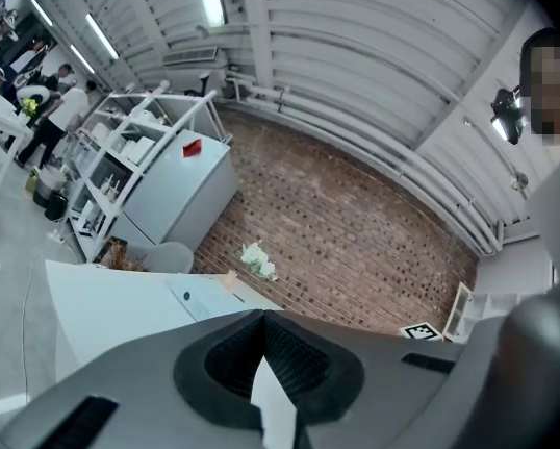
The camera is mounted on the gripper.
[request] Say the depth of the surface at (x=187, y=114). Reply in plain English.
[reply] The surface at (x=187, y=114) is at a depth of 1.07 meters.
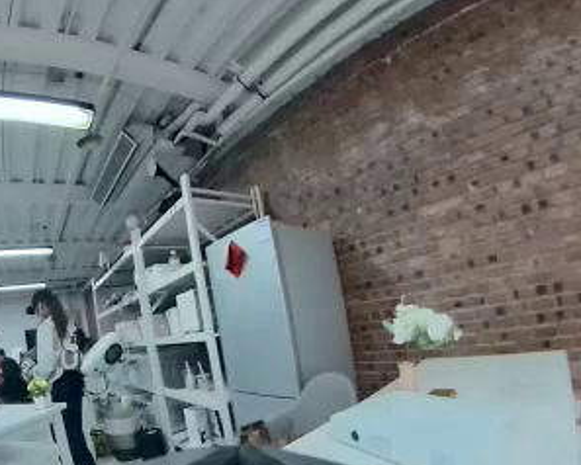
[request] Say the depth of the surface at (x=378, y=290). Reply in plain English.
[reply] The surface at (x=378, y=290) is at a depth of 1.64 meters.
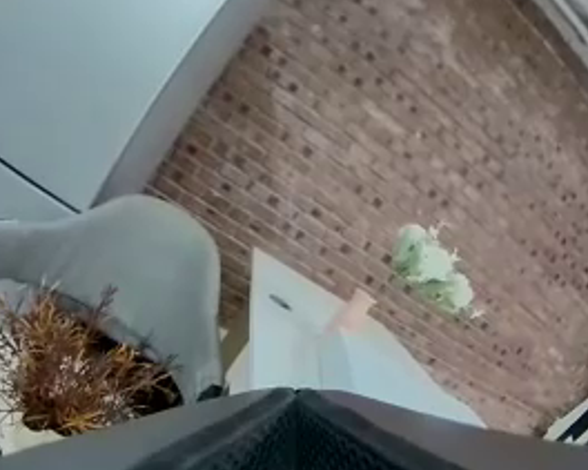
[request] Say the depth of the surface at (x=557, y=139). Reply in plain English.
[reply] The surface at (x=557, y=139) is at a depth of 1.49 meters.
